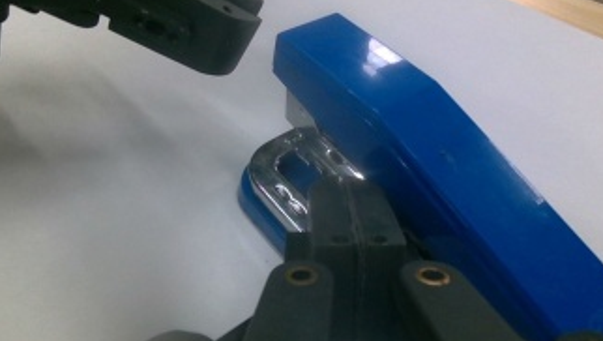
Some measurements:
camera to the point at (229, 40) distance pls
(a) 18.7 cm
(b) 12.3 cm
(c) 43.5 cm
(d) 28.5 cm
b
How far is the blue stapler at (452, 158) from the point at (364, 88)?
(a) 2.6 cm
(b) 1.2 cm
a
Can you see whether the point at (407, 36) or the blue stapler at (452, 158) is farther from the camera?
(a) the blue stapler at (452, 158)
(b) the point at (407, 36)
b
